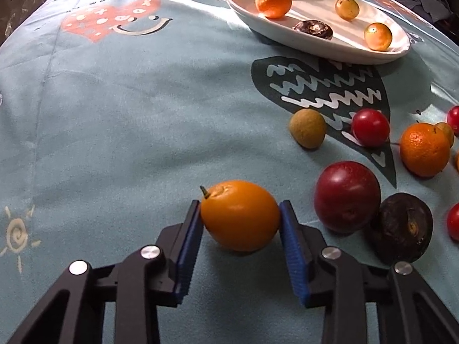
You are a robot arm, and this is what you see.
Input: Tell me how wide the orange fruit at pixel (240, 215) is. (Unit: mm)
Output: 37 millimeters
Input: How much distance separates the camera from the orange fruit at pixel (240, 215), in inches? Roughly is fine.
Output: 4 inches
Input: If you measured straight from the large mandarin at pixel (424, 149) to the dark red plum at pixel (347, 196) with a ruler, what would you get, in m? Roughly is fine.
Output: 0.09 meters
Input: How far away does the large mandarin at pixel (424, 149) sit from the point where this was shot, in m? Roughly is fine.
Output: 0.14 meters
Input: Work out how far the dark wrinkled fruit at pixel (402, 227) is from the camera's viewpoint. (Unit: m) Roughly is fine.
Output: 0.11 meters
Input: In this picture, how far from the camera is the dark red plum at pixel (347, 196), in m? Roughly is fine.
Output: 0.11 meters
